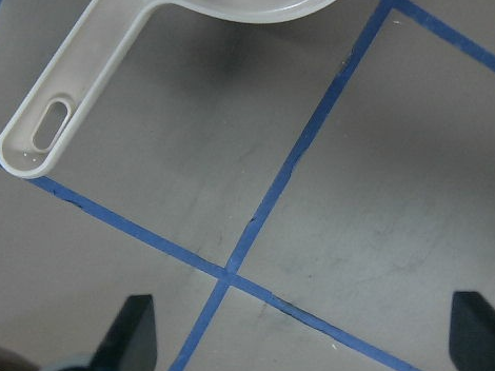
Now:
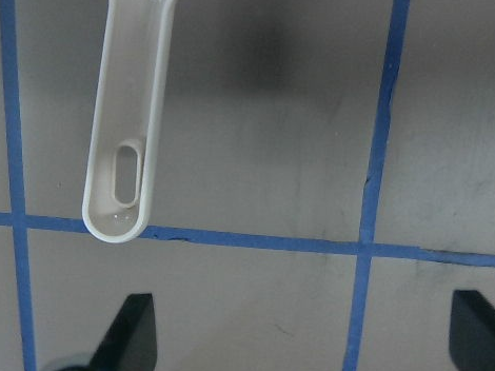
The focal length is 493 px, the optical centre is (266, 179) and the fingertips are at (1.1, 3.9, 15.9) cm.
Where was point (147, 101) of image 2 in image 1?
[95, 74]
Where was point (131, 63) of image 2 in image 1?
[97, 39]
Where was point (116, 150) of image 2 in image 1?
[51, 102]
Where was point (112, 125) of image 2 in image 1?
[57, 80]
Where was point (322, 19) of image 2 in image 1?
[269, 77]
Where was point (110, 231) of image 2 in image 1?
[14, 164]
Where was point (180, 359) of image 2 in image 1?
[25, 311]
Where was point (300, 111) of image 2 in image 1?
[221, 140]
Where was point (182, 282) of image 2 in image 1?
[59, 242]
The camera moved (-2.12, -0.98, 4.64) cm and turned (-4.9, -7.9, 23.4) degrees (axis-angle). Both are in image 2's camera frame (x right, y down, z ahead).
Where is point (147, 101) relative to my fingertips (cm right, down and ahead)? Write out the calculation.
Match in image 1: (95, 74)
Lens distortion: small
Without the rotation = (95, 74) rotated by (4.9, 7.9, -23.4) degrees = (130, 97)
Shift in x = 130 - 147 = -17 px
Pixels from centre = 130 - 266 = -136 px
Depth = (focal length * move right - pixels from centre * move ahead) / shift = (493 * (-2.12) - (-136) * 4.64) / (-17) = (-1045.16 - (-631.04)) / (-17) = -414.12 / (-17) = 24.4 cm
Right of the camera = (x - centre x) * depth / focal length = (147 - 266) * 24.4 / 493 = -5.9 cm
Down from the camera = (y - centre y) * depth / focal length = (101 - 179) * 24.4 / 493 = -3.9 cm
Offset = (right, down, depth) - fingertips = (-5.9, -3.9, 24.4) - (1.1, 3.9, 15.9) = (-7.0, -7.8, 8.5) cm
Between the fingers? no
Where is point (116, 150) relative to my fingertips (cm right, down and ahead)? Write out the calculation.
Match in image 1: (51, 102)
Lens distortion: small, but the point shifts too little to triangulate reliably
Estimated depth ≈ 24.3 cm
Right of the camera = (x - centre x) * depth / focal length = (116 - 266) * 24.3 / 493 = -7.4 cm
Down from the camera = (y - centre y) * depth / focal length = (150 - 179) * 24.3 / 493 = -1.4 cm
Offset = (right, down, depth) - fingertips = (-7.4, -1.4, 24.3) - (1.1, 3.9, 15.9) = (-8.5, -5.3, 8.4) cm
Between the fingers? no
